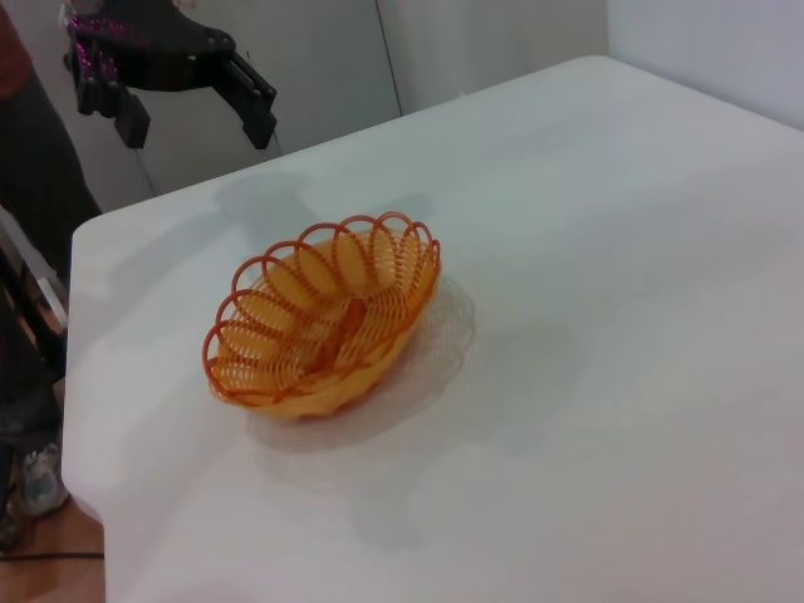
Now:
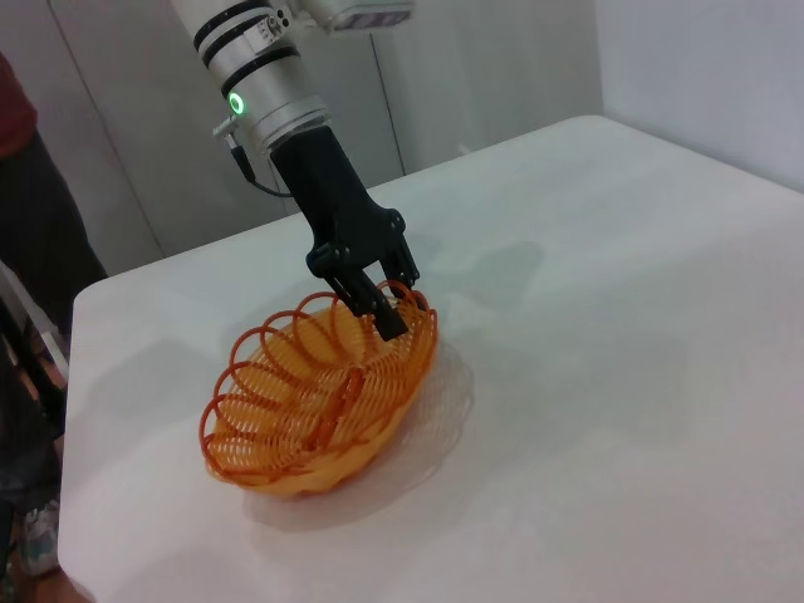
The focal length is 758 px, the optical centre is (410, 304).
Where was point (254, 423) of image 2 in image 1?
[256, 350]
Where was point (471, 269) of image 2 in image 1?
[473, 206]
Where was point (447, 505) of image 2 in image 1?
[447, 429]
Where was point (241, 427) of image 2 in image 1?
[244, 353]
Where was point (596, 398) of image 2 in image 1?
[595, 330]
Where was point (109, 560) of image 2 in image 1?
[114, 480]
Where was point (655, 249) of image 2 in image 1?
[658, 187]
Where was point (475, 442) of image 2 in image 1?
[475, 371]
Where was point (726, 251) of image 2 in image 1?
[729, 189]
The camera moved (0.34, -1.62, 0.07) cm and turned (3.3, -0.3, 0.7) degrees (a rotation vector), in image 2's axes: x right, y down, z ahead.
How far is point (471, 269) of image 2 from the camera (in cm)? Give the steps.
In image 1: (473, 206)
Lens distortion: small
Without the rotation = (473, 206) rotated by (-3.3, 0.3, -0.7) degrees = (476, 249)
Shift in y = 249 − 269 = -20 px
Pixels from centre = 249 − 304 = -55 px
Depth = (focal length × move down − pixels from centre × move ahead) / shift = (758 × (-1.62) − (-55) × 0.07) / (-20) = (-1227.96 − (-3.85)) / (-20) = -1224.11 / (-20) = 61.2 cm
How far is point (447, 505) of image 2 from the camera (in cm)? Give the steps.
In image 1: (447, 429)
Lens distortion: small
Without the rotation = (447, 429) rotated by (-3.3, 0.3, -0.7) degrees = (453, 474)
Shift in y = 474 − 505 = -31 px
Pixels from centre = 474 − 304 = 170 px
Depth = (focal length × move down − pixels from centre × move ahead) / shift = (758 × (-1.62) − 170 × 0.07) / (-31) = (-1227.96 − 11.9) / (-31) = -1239.86 / (-31) = 40.0 cm
